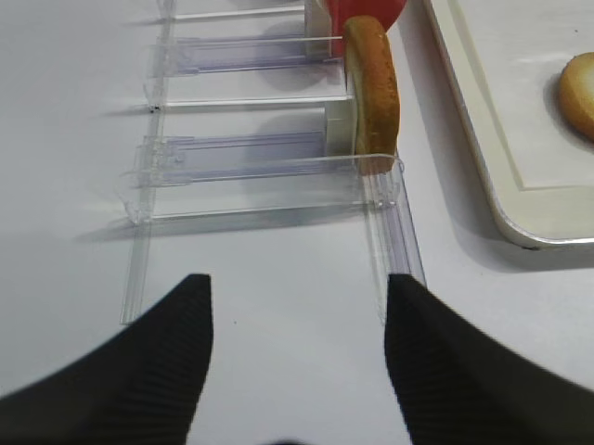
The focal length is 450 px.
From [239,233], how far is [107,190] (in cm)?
10.5

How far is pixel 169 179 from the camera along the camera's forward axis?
0.333m

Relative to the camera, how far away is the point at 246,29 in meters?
0.415

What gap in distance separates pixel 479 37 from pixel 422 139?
4.88 inches

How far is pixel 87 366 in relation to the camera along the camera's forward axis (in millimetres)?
74

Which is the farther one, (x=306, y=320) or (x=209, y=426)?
(x=306, y=320)

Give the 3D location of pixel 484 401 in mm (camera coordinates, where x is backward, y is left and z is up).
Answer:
(-63, -26, -28)

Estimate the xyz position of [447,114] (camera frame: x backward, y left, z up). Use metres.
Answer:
(-0.356, -0.117, 0.068)

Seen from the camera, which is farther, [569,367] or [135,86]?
[135,86]

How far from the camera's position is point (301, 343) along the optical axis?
0.270 m

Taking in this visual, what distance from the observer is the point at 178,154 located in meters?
0.345

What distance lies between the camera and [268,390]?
0.257 meters

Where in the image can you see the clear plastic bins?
(261, 177)

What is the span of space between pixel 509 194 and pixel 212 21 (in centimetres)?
29.6

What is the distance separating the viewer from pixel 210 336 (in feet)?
0.378

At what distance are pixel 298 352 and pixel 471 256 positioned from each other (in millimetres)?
127

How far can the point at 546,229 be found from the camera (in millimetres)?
301

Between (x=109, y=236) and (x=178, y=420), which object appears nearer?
(x=178, y=420)

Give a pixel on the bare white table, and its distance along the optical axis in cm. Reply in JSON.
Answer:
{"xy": [279, 372], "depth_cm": 26.2}
